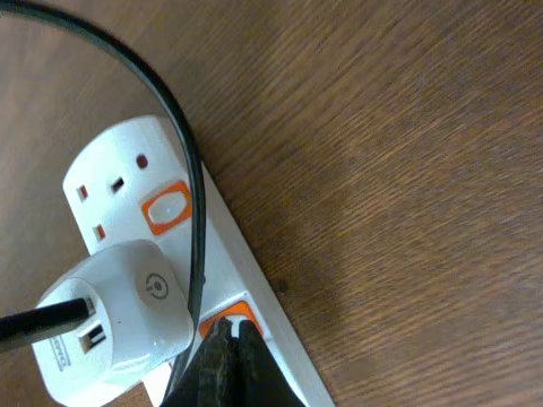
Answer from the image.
1. In terms of depth, which comes first from the camera: the surface at column 164, row 122 or the surface at column 496, row 329? Tell me briefly.
It's the surface at column 496, row 329.
2. Let me know the depth of the surface at column 77, row 57. I need it in mm. Tell me briefly.
The camera is 208 mm from the surface at column 77, row 57.
3. Between the surface at column 132, row 196 and the surface at column 496, row 329, what's the distance? I need it in mm. Tell me briefly.
Looks like 139 mm.
4. How far into the scene is the surface at column 484, row 339, counting from the camera? I need it in mm. Tell me briefly.
122 mm from the camera.
5. Distance of the surface at column 132, row 196 from the lens? I need it in mm. Tell me briefly.
About 152 mm from the camera.
6. Please report the distance between the lens and the surface at column 277, row 157. I need it in mm. Tell me briefly.
About 151 mm from the camera.
